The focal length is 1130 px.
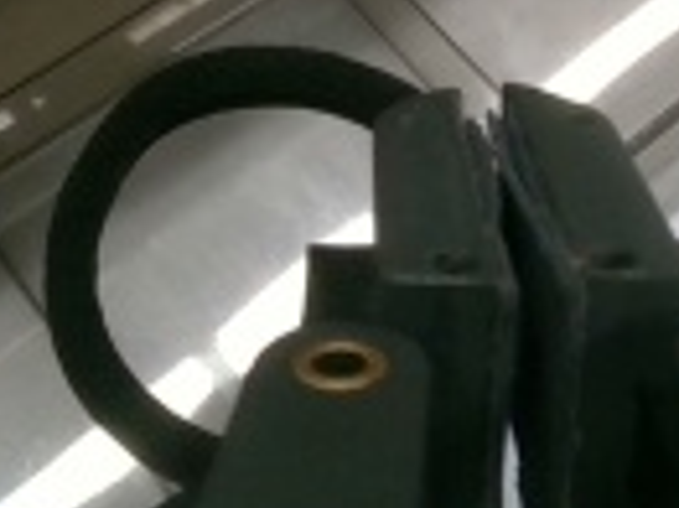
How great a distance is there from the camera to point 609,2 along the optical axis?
197mm

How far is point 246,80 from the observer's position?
0.349 ft

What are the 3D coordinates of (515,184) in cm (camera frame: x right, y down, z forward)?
(1.3, -0.5, 8.1)

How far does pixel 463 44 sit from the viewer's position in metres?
0.194

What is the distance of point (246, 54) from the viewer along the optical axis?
10.7cm

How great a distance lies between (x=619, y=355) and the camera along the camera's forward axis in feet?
0.227

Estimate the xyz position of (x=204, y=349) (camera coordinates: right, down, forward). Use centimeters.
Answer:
(-2.0, 1.4, 17.4)

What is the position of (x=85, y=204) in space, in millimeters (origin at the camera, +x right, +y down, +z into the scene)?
(-24, -5, 108)

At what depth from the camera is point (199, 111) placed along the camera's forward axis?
0.108m

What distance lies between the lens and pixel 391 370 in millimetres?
63

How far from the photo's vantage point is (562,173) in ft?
0.258

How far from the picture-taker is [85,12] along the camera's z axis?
165 mm
